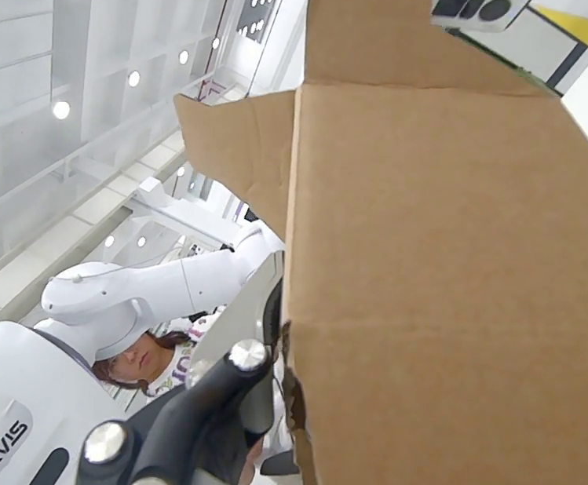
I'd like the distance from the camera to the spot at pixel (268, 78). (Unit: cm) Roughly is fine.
680 cm.
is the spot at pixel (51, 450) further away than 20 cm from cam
Yes.
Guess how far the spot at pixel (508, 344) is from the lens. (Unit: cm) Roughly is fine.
6 cm.
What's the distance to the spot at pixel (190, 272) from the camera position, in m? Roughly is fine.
0.56 m.
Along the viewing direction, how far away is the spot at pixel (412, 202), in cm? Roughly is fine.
8 cm.
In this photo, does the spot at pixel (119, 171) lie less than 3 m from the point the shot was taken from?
No.
